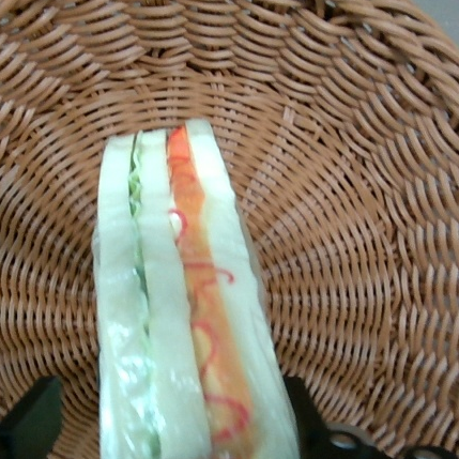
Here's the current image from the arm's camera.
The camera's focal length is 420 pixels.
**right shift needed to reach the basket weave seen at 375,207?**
yep

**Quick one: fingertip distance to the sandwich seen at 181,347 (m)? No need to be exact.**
Close to 0.06 m.

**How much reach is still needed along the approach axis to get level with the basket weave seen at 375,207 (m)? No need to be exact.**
Something like 0.05 m.

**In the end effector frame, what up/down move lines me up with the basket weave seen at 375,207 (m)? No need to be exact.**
Shift 0.07 m up to line up.

